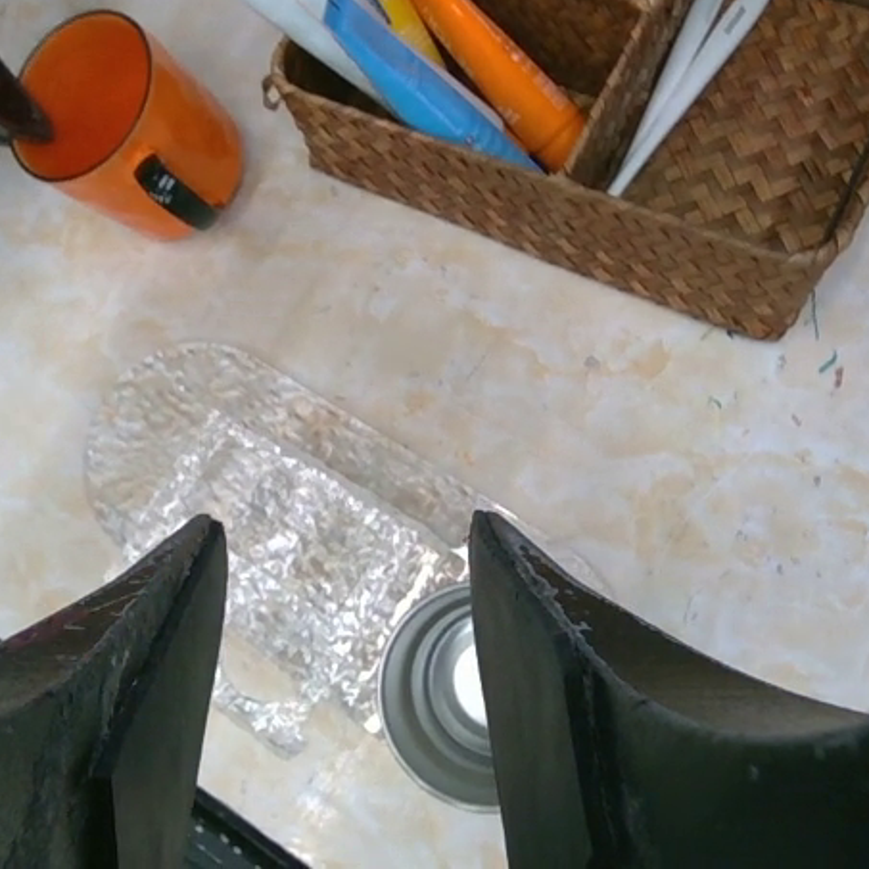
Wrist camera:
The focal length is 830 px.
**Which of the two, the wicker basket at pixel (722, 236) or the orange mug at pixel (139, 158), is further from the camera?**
The orange mug.

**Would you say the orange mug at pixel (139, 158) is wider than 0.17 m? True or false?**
False.

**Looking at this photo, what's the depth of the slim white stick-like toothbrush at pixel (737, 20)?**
Around 41.7 cm.

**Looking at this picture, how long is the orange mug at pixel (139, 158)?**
Around 11.8 cm.

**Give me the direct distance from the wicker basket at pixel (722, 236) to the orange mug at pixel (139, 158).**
Around 25.5 cm.

